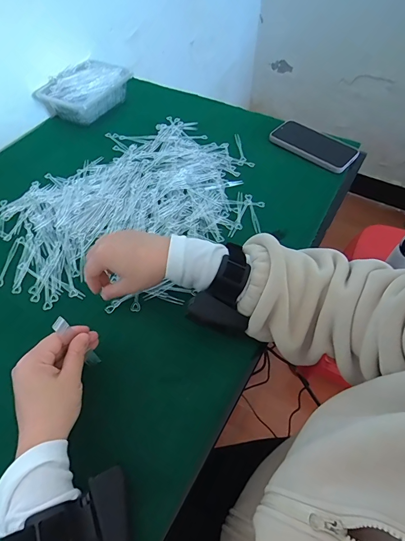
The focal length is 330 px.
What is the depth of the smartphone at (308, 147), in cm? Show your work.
Opposite edges: (274, 129), (351, 163)
Physical size parallel to the image plane: about 16.0 cm
Size in pixels = sqrt((351 - 274)^2 + (163 - 129)^2) = 84 px
Depth = focal length * physical size / size in pixels = 330 * 16.0 / 84 = 62.9 cm
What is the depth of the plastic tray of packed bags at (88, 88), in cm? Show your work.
Opposite edges: (51, 115), (122, 67)
Physical size parallel to the image plane: about 18.2 cm
Size in pixels = sqrt((122 - 51)^2 + (115 - 67)^2) = 86 px
Depth = focal length * physical size / size in pixels = 330 * 18.2 / 86 = 69.8 cm
